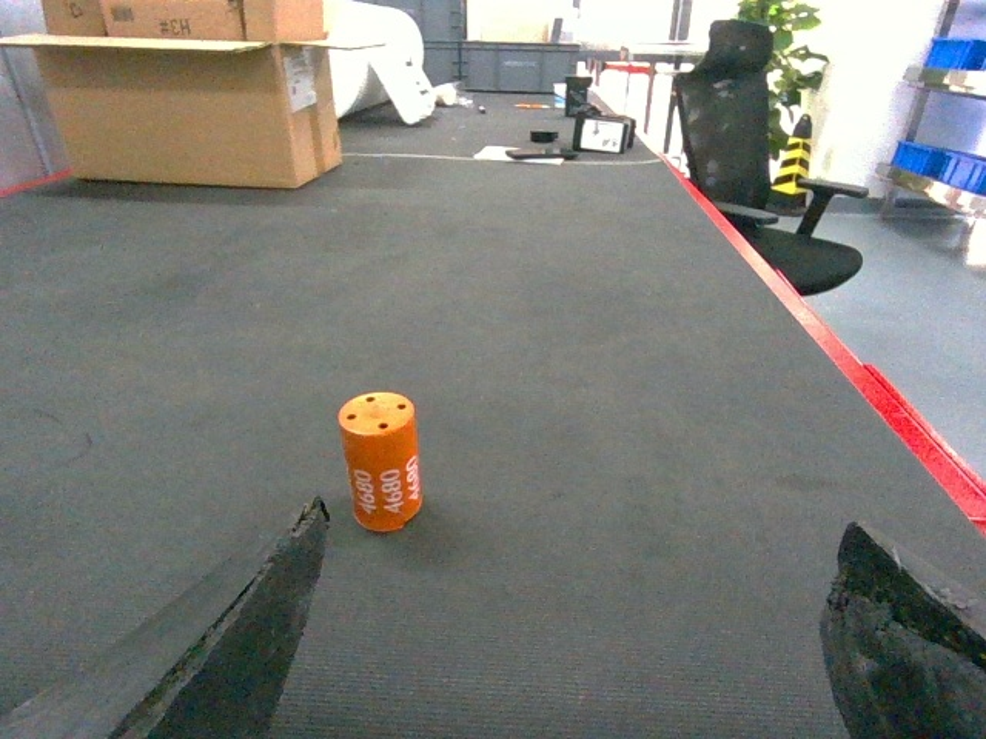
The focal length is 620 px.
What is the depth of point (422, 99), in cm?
191.9
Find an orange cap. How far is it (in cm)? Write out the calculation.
Position in the image: (382, 459)
Edge pixels: (373, 391), (391, 532)
Size in pixels = √((391 - 373)² + (532 - 391)²) = 142 px
Real size ≈ 9.0 cm
Distance = focal length · real size / size in pixels = 620 · 9.0 / 142 = 39.3 cm
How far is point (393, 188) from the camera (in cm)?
118.5
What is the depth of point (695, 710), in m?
0.303
